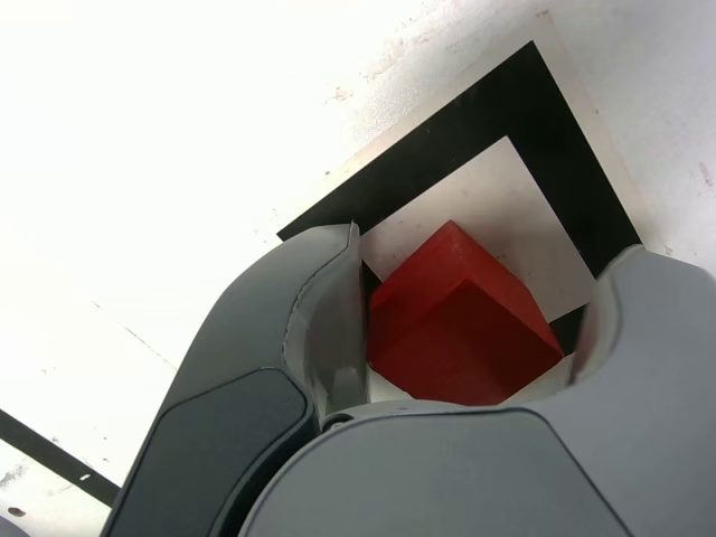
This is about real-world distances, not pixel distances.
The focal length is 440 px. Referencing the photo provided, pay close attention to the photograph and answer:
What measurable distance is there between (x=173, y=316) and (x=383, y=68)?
0.12 meters

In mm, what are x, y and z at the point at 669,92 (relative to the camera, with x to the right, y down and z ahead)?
(89, -50, 123)

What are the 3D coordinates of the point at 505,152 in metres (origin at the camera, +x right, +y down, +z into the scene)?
(0.046, -0.036, 0.134)

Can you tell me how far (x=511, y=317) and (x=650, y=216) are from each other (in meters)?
0.07

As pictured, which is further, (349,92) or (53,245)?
(53,245)

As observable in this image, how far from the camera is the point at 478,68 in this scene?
0.405 ft

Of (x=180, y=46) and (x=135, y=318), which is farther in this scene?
(x=135, y=318)

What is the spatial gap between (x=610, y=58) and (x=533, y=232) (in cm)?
5.4

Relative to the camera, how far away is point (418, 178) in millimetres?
140

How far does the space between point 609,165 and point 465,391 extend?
8.2cm

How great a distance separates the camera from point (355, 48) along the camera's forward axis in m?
0.12

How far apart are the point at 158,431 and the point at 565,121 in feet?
0.43

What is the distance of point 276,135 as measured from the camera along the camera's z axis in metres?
0.14

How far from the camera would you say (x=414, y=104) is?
0.13 metres

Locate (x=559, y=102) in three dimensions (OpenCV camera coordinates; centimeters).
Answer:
(6.0, -4.8, 12.6)

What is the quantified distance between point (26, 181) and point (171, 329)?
0.238 ft

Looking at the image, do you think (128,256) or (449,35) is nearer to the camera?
(449,35)

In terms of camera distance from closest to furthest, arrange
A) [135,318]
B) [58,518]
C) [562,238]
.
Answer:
[562,238] → [135,318] → [58,518]

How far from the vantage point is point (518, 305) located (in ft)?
0.41

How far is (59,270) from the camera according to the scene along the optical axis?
0.544 feet

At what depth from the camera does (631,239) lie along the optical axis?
0.474 ft

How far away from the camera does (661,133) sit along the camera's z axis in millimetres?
128

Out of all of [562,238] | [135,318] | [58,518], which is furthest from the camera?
[58,518]
